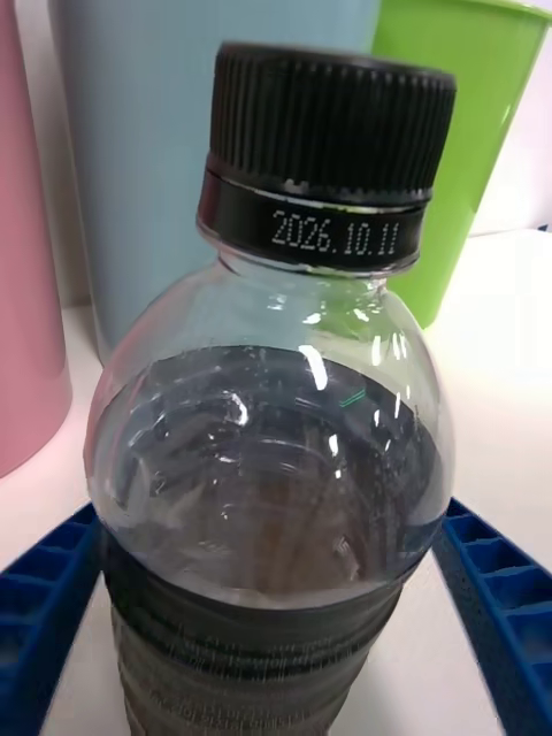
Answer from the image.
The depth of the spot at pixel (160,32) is 16.3 cm.
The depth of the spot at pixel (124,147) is 19.2 cm.
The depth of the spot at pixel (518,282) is 49.9 cm.
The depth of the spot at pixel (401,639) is 16.9 cm.
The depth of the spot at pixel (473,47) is 25.5 cm.
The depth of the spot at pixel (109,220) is 21.6 cm.
